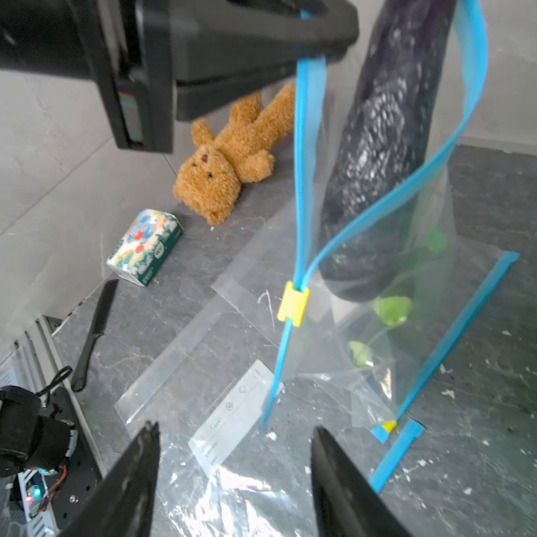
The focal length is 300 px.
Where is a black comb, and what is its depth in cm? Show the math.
Location: (95, 334)
Edge pixels: (75, 391), (113, 279)
Span in the image = sqrt((113 - 75)**2 + (391 - 279)**2) = 118 px
Actual span ~ 21.3 cm
Depth = focal length * actual span / span in the image = 300 * 21.3 / 118 = 54.2 cm
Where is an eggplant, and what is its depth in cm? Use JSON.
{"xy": [381, 138], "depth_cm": 11.6}
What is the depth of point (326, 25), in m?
0.11
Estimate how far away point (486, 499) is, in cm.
26.6
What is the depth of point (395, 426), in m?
0.32
